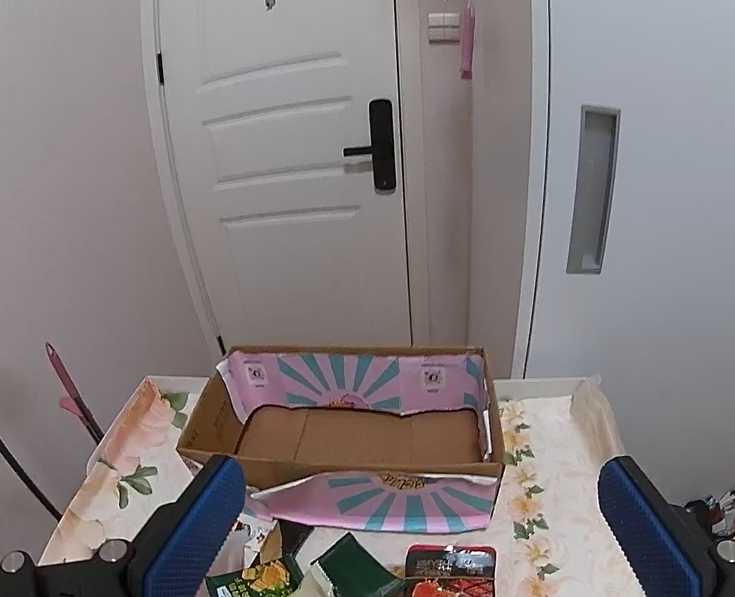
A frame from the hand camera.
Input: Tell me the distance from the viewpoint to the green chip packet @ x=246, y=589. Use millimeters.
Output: 296 mm
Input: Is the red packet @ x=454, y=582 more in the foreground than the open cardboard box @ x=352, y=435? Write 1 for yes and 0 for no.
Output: 1
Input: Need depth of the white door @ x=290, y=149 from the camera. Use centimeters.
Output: 119.5 cm
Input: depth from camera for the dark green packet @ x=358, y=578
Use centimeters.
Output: 30.5 cm
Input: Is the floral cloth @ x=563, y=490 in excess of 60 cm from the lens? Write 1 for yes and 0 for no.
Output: 0
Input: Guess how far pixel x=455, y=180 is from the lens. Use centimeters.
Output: 117.4 cm
